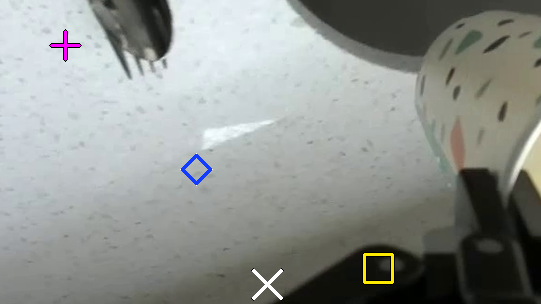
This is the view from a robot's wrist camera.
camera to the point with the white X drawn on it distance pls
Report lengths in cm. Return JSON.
{"answer_cm": 45.6}
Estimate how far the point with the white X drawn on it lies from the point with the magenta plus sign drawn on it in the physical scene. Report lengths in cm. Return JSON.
{"answer_cm": 20.3}
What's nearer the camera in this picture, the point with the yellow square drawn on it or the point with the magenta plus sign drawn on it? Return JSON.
{"answer": "point with the yellow square drawn on it"}
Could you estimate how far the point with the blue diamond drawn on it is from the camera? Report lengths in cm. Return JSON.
{"answer_cm": 39.1}
